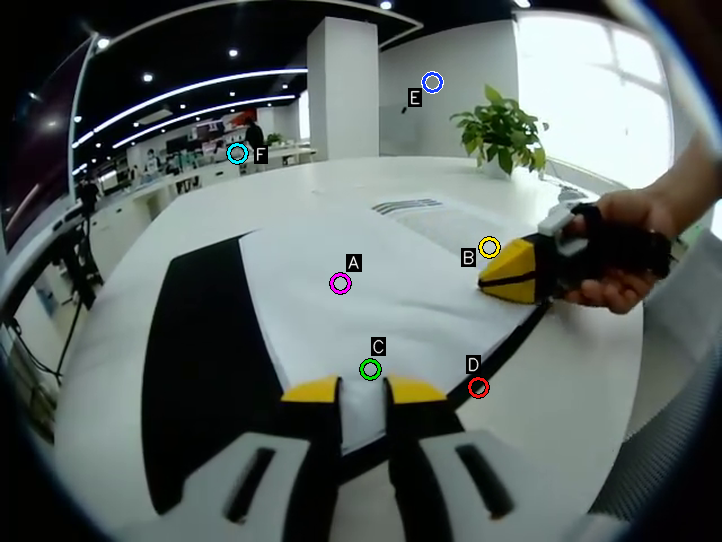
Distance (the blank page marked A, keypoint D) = 5.3 inches
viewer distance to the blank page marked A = 7.8 inches
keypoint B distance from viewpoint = 9.4 inches
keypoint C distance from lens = 5.1 inches
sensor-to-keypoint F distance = 106.8 inches
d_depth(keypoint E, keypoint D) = 87.2 inches
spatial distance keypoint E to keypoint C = 137.7 inches
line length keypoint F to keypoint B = 139.0 inches
